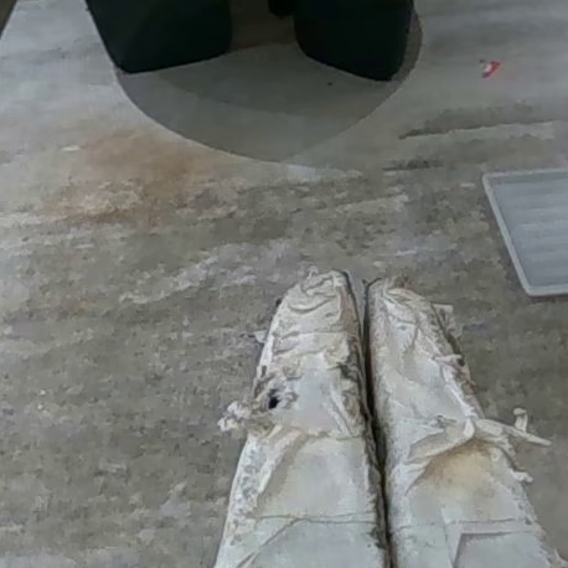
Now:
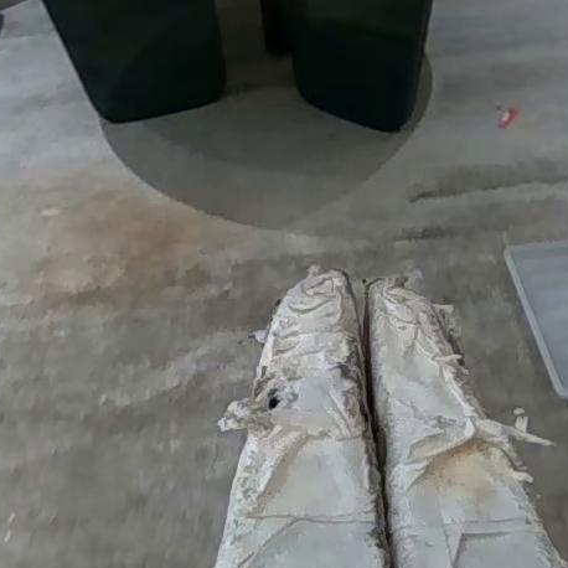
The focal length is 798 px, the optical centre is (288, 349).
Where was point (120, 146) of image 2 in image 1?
[135, 93]
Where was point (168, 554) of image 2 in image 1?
[181, 419]
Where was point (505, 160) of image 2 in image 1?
[486, 105]
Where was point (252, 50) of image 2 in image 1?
[257, 11]
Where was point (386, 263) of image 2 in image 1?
[376, 188]
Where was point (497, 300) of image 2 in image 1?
[475, 219]
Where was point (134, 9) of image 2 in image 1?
out of view
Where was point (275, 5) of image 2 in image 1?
out of view
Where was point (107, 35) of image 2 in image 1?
out of view
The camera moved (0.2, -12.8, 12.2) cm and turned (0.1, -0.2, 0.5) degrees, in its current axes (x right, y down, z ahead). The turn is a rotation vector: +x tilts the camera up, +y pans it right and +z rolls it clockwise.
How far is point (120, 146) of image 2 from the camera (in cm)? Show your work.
Match in image 1: (135, 93)
Lens distortion: small
With the camera's turn undone = (135, 93) rotated by (-0.1, 0.2, -0.5) degrees = (136, 96)
Shift in y = 96 - 146 = -50 px
Pixels from centre = 96 - 349 = -253 px
Depth = (focal length × move down - pixels from centre × move ahead) / shift = (798 × (-12.8) - (-253) × 12.2) / (-50) = (-10214.4 - (-3086.6)) / (-50) = -7127.8 / (-50) = 142.6 cm
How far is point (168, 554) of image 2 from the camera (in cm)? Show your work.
Match in image 1: (181, 419)
Lens distortion: small
With the camera's turn undone = (181, 419) rotated by (-0.1, 0.2, -0.5) degrees = (184, 421)
Shift in y = 421 - 554 = -133 px
Pixels from centre = 421 - 349 = 72 px
Depth = (focal length × move down - pixels from centre × move ahead) / shift = (798 × (-12.8) - 72 × 12.2) / (-133) = (-10214.4 - 878.4) / (-133) = -11092.8 / (-133) = 83.4 cm
